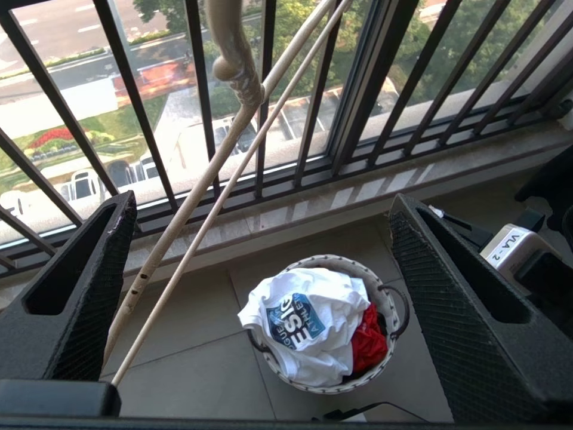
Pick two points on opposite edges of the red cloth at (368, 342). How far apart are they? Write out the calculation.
Physical span ~ 14.2 cm
Opposite edges: (367, 308), (370, 368)
Span in pixels = sqrt((370 - 367)**2 + (368 - 308)**2) = 60 px
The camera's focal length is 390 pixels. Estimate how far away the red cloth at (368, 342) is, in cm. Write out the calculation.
Depth = focal length * physical span / span in pixels = 390 * 14.2 / 60 = 92.3 cm
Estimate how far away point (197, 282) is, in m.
1.199
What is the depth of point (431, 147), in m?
1.127
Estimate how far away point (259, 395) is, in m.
1.118
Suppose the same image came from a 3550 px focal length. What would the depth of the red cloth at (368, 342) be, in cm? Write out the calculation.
Depth = focal length * physical span / span in pixels = 3550 * 14.2 / 60 = 840.2 cm
